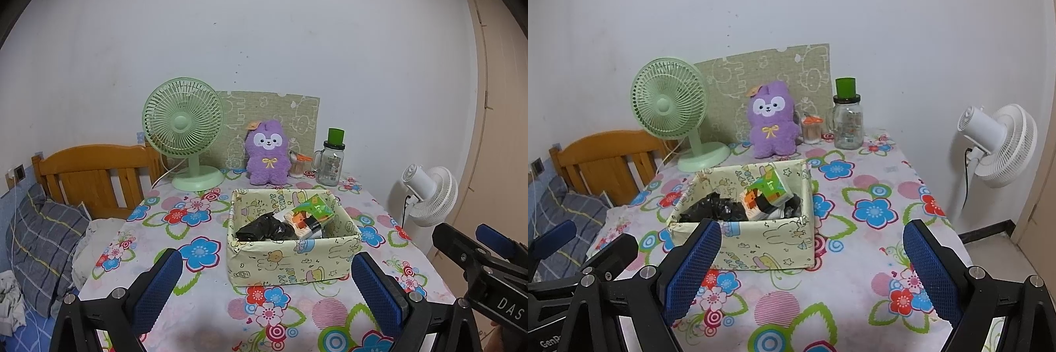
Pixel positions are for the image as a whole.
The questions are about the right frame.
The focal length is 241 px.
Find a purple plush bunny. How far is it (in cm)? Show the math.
Location: (773, 122)
Edges: (749, 122), (794, 117)
Size in the image = √((794 - 749)² + (122 - 117)²) = 45 px
True size ≈ 12.7 cm
Distance from the camera = focal length × true size / size in the image = 241 × 12.7 / 45 = 68.0 cm
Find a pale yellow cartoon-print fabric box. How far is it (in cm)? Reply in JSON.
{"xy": [775, 239], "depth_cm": 28.1}
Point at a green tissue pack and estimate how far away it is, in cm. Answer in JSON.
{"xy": [770, 188], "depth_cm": 33.4}
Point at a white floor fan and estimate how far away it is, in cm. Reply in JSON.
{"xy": [997, 145], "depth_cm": 58.3}
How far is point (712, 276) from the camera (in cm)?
30.5
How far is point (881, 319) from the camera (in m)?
0.228
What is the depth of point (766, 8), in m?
0.605
